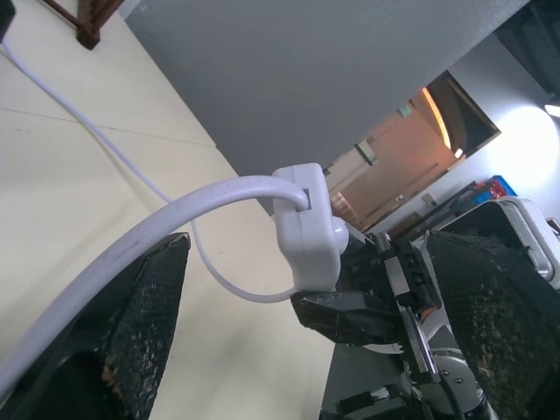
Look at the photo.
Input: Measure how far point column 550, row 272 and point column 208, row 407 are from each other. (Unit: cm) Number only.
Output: 22.5
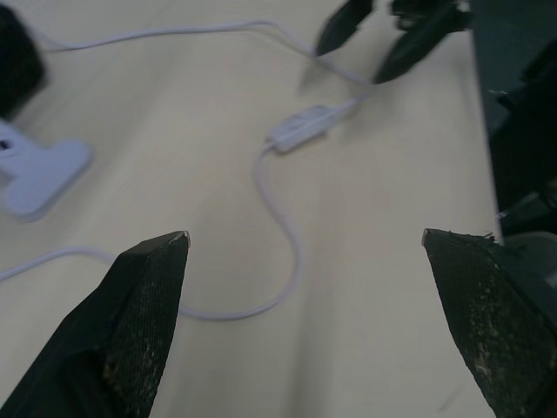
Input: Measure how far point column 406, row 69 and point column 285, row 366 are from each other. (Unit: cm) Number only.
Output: 22.4
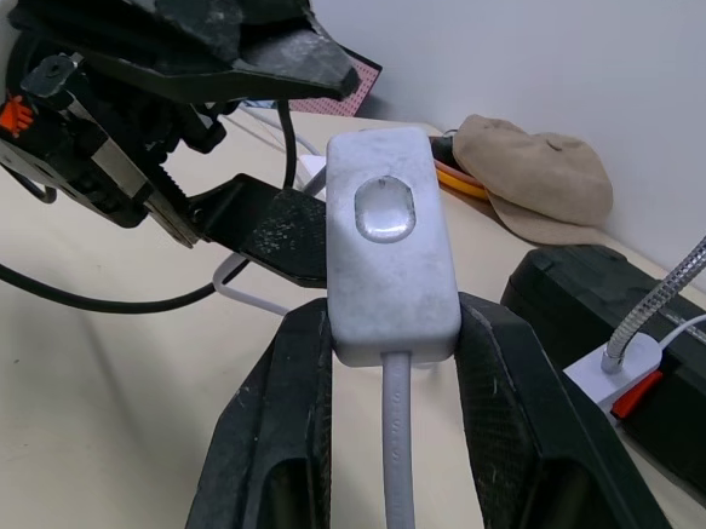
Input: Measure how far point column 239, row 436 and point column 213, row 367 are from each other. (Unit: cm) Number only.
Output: 21.3
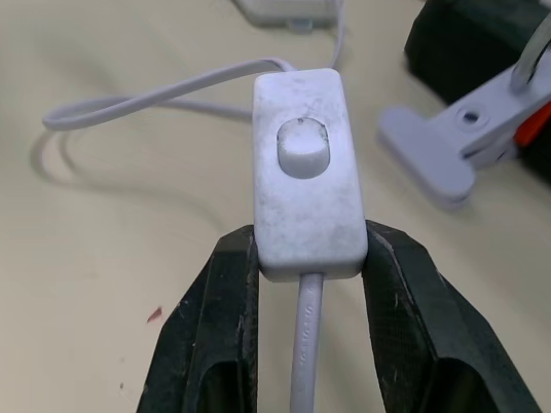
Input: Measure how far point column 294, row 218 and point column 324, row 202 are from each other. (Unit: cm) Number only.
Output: 0.7
